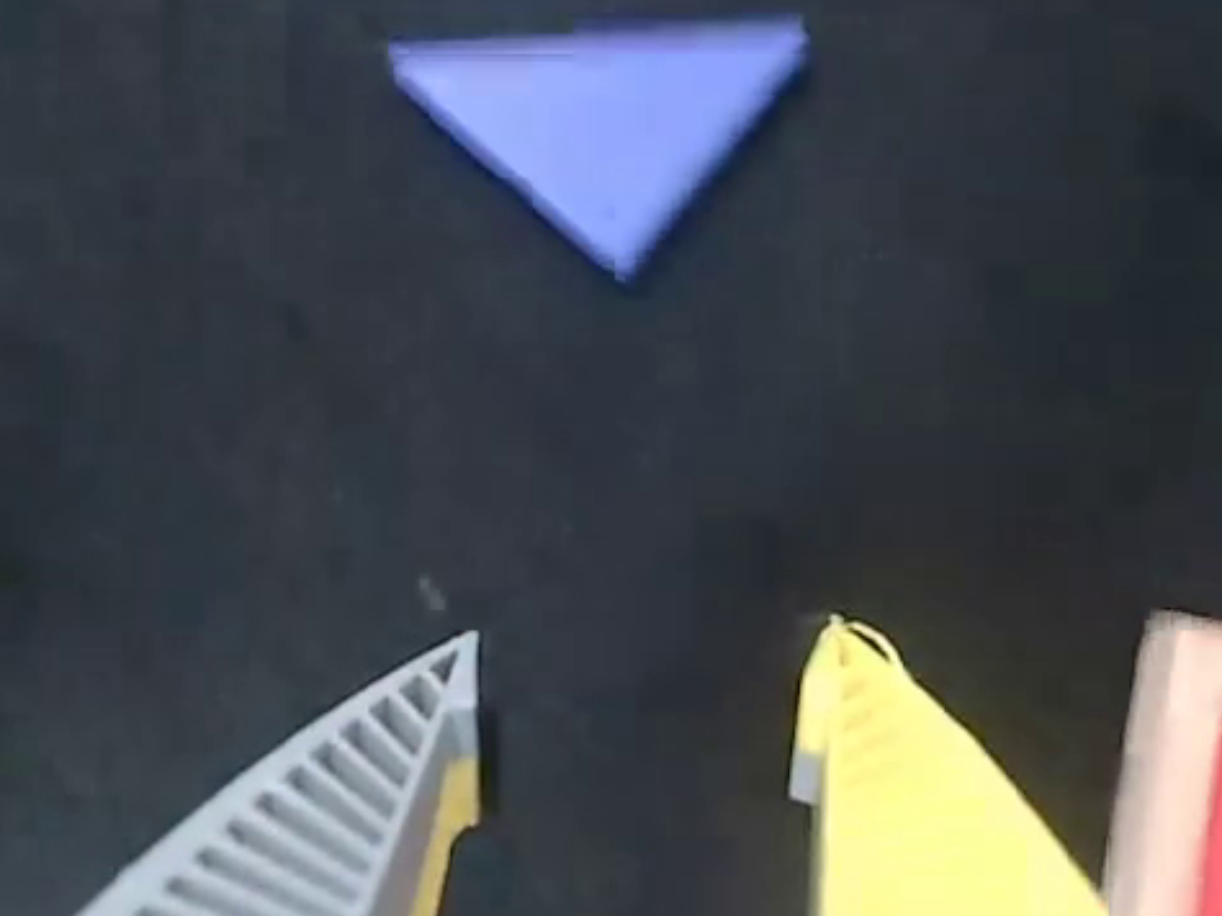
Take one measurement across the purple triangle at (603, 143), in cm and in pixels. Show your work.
Real span ≈ 4.0 cm
Edges: (596, 31), (613, 274)
Apparent span = √((613 - 596)² + (274 - 31)²) = 244 px
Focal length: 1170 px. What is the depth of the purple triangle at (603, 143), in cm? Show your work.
Depth = focal length · real span / apparent span = 1170 · 4.0 / 244 = 19.2 cm
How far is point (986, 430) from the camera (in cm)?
18.9
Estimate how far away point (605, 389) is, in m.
0.19
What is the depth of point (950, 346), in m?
0.19
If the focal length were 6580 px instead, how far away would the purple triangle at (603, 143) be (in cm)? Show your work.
Depth = focal length · real span / apparent span = 6580 · 4.0 / 244 = 107.9 cm
